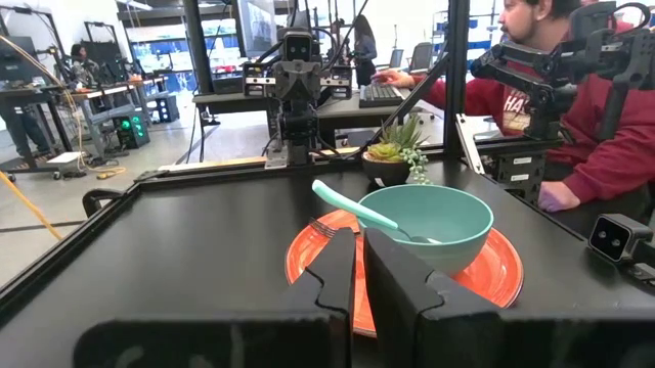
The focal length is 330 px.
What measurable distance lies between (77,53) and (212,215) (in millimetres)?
4689

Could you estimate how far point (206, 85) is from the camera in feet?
3.670

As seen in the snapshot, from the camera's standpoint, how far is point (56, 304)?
0.392m

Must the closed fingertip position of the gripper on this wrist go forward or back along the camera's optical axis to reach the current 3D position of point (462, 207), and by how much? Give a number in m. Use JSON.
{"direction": "forward", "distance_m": 0.286}

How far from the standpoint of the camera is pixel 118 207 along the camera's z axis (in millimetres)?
642

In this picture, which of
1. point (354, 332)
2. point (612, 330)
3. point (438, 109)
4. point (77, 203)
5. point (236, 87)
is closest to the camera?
point (612, 330)

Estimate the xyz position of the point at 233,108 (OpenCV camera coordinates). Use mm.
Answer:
(-329, -269, 1131)

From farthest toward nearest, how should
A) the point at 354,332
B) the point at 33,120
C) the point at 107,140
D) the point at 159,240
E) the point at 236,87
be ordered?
the point at 107,140, the point at 33,120, the point at 236,87, the point at 159,240, the point at 354,332

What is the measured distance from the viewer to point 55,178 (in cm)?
359.0

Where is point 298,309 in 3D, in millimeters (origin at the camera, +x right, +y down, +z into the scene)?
(-6, 21, 58)

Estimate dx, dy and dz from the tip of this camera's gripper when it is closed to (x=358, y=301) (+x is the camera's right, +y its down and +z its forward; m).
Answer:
(0.018, 0.093, 0.217)

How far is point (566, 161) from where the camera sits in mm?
881

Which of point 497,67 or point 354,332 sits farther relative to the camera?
point 497,67

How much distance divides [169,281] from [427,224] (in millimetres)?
339

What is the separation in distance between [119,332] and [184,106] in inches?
226.52

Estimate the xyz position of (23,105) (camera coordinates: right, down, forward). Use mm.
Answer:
(-3360, -895, 3589)

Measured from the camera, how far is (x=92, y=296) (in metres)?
0.399

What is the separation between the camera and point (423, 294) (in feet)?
0.208

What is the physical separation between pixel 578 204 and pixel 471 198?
614 millimetres

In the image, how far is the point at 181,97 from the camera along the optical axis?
5.099m

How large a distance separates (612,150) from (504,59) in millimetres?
338

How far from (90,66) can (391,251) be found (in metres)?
5.160

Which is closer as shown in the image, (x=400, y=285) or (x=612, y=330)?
(x=612, y=330)

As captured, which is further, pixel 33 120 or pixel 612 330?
pixel 33 120

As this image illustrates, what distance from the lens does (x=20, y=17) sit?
11.978ft

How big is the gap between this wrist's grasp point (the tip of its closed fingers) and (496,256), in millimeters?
323

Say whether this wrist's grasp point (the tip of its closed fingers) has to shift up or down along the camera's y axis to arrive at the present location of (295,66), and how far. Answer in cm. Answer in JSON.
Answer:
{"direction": "up", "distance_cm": 21.6}
